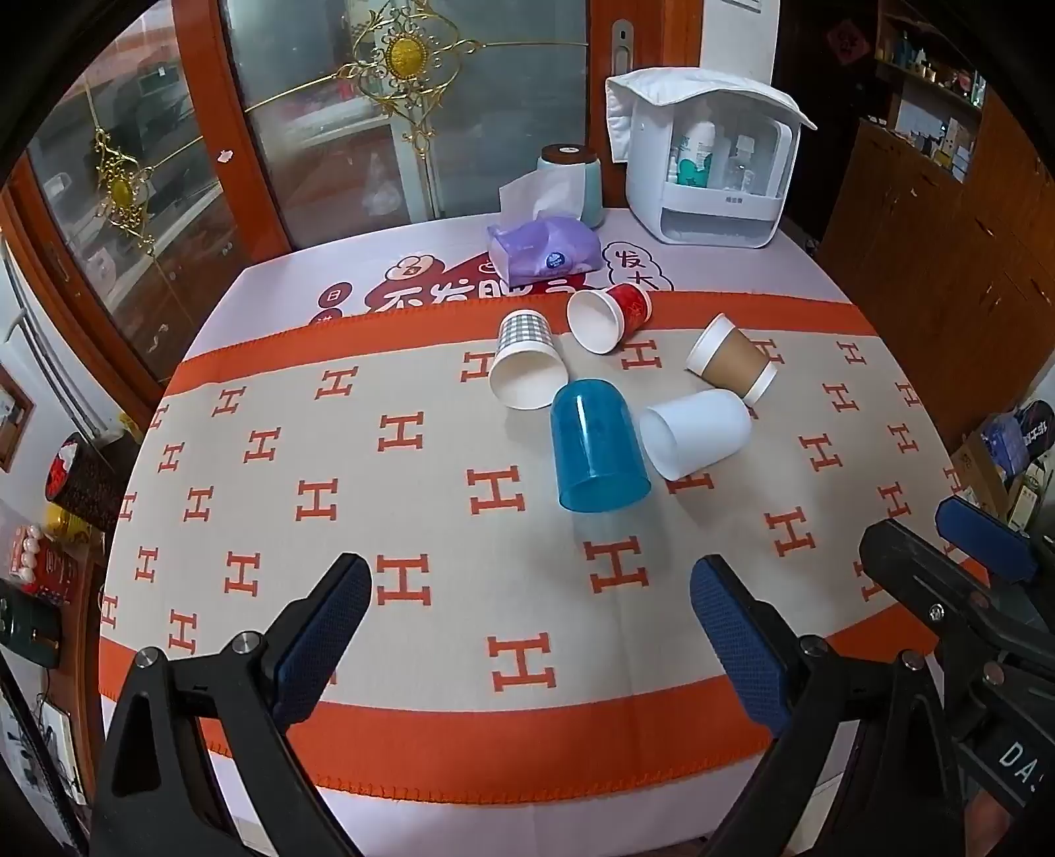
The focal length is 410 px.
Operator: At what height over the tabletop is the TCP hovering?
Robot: 18.9 cm
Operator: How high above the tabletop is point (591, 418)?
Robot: 6.1 cm
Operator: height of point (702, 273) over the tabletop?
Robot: 0.0 cm
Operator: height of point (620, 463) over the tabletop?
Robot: 5.9 cm
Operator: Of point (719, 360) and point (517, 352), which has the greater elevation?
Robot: Point (517, 352)
